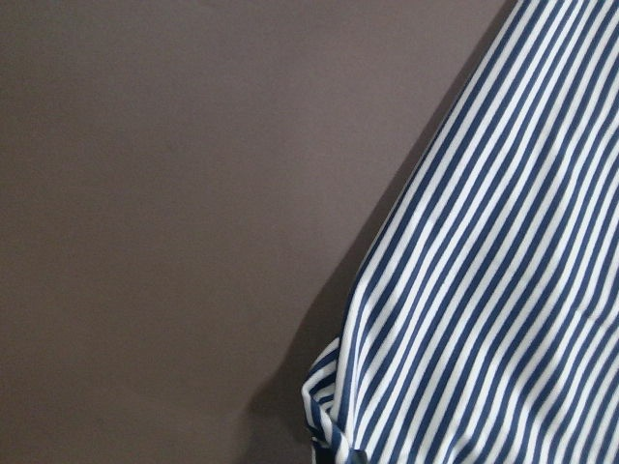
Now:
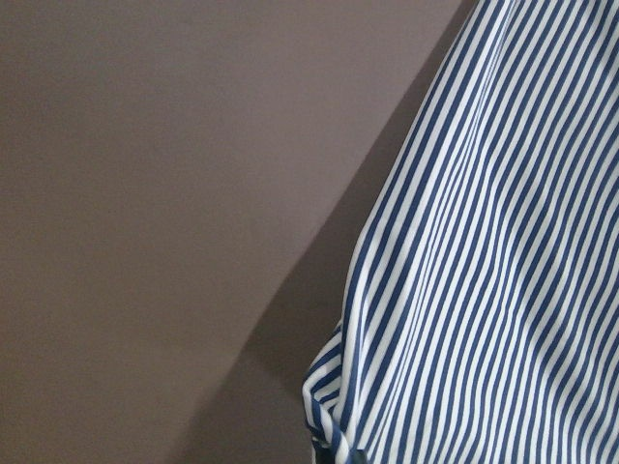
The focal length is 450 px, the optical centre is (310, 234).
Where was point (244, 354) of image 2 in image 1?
[271, 388]
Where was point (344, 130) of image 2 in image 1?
[388, 124]
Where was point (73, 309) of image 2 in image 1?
[75, 334]
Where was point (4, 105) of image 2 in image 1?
[2, 102]
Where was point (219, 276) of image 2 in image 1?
[242, 296]
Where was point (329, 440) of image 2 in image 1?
moved
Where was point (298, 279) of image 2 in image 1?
[335, 299]
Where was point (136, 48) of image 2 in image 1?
[149, 35]
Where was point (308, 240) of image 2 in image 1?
[346, 252]
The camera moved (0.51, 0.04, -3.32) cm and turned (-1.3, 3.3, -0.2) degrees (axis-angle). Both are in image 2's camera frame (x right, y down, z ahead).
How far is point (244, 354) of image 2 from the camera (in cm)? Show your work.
Same point in image 1: (271, 388)
Lens distortion: small
Without the rotation = (271, 388) rotated by (1.3, -3.3, 0.2) degrees = (245, 377)
Disparity in y = 377 - 354 = 23 px
Pixels from centre = 377 - 234 = 143 px
Depth = (focal length × move down - pixels from centre × move ahead) / disparity = (450 × 0.04 - 143 × (-3.32)) / 23 = (18 - (-474.76)) / 23 = 492.76 / 23 = 21.4 cm
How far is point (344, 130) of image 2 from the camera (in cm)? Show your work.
Same point in image 1: (388, 124)
Lens distortion: small
Without the rotation = (388, 124) rotated by (1.3, -3.3, 0.2) degrees = (362, 114)
Disparity in x = 362 - 344 = 18 px
Pixels from centre = 362 - 310 = 52 px
Depth = (focal length × move right - pixels from centre × move ahead) / disparity = (450 × 0.51 - 52 × (-3.32)) / 18 = (229.5 - (-172.64)) / 18 = 402.14 / 18 = 22.3 cm
